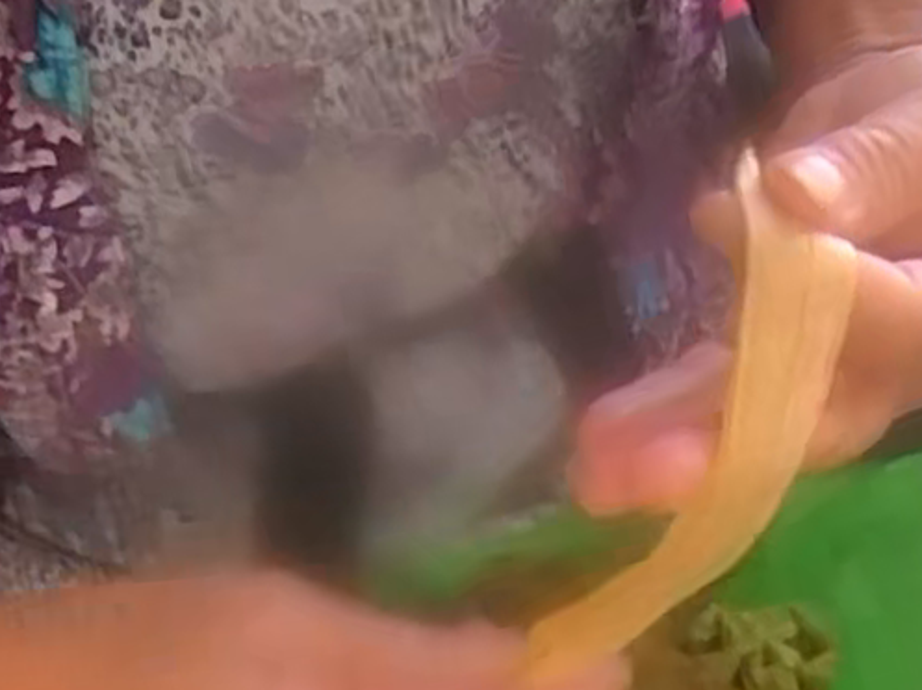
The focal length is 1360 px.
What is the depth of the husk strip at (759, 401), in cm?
26.5
